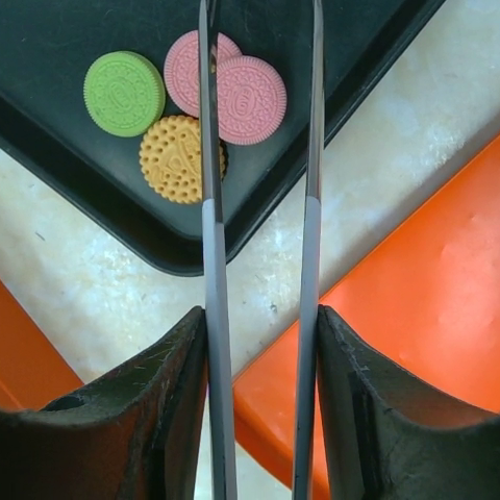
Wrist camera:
From the camera, how far is the green cookie at (124,91), in inches? No need to be exact. Digits only.
=> 10
